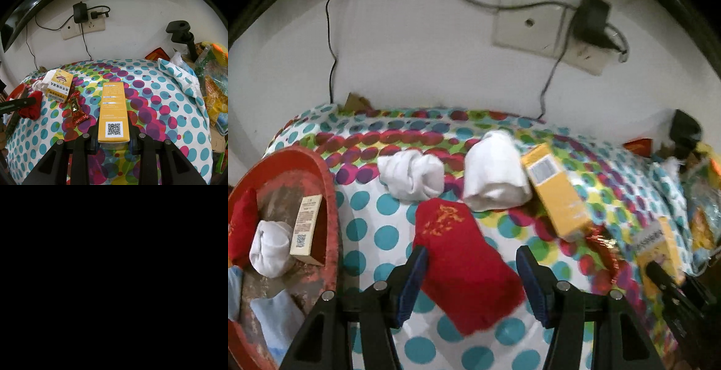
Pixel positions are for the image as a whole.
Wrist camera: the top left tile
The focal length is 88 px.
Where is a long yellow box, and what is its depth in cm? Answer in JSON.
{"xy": [114, 111], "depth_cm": 9.2}
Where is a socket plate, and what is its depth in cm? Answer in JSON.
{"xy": [84, 28], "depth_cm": 16.9}
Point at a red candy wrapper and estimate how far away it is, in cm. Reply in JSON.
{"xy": [77, 110], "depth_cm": 13.6}
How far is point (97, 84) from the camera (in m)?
0.189
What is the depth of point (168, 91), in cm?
15.7
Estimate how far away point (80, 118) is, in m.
0.129
